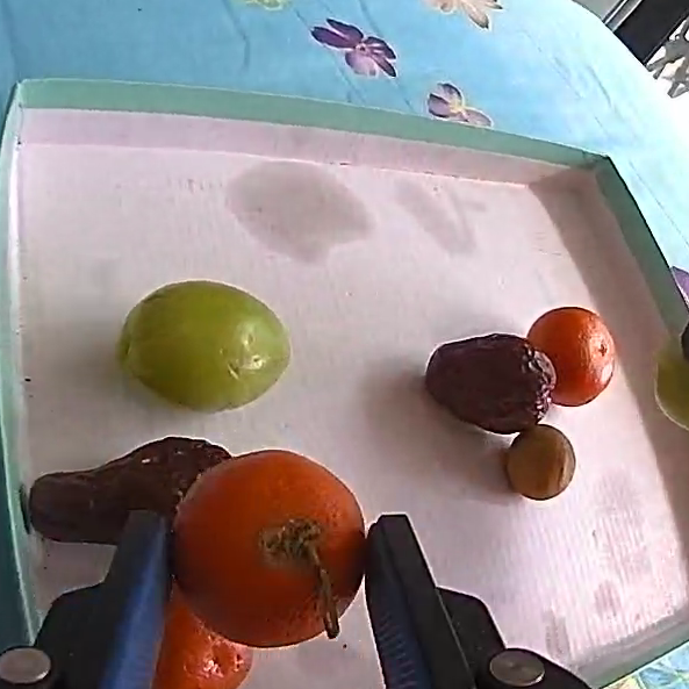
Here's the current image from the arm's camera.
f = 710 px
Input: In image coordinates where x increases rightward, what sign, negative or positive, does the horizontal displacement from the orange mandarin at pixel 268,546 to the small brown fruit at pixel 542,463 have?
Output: Positive
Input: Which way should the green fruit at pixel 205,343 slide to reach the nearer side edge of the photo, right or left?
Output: Left
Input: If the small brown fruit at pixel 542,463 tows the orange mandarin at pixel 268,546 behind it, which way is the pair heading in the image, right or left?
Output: Right
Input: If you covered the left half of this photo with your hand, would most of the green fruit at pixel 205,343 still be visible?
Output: No
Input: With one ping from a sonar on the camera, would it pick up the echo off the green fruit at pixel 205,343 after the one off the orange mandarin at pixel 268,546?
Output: Yes
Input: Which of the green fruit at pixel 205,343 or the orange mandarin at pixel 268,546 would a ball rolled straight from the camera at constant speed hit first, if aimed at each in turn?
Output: The orange mandarin
